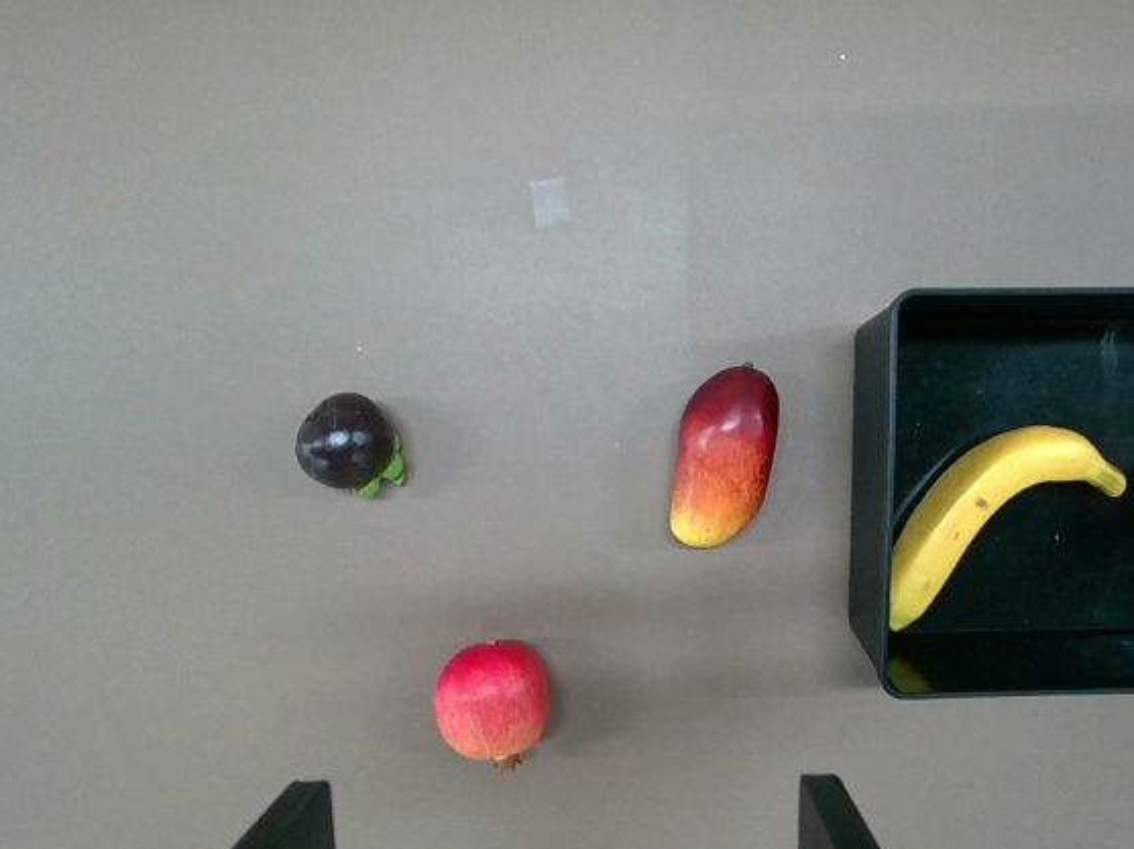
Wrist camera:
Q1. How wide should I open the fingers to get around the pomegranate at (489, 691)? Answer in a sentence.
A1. I'd estimate 74 mm.

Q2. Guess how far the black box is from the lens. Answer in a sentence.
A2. The black box sits about 566 mm away.

